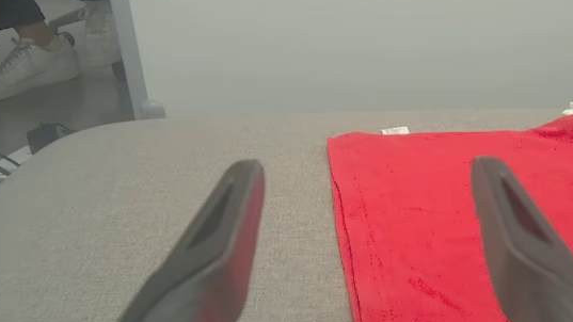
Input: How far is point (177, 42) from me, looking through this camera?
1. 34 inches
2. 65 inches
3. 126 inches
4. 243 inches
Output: 1
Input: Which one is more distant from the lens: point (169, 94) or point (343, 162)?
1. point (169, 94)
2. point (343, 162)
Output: 1
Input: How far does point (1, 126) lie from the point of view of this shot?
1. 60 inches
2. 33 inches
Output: 1
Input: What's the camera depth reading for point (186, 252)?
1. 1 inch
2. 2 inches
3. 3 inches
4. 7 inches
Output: 3
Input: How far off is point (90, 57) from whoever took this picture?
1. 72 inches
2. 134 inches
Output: 1
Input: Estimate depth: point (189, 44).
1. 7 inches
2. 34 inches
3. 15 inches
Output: 2
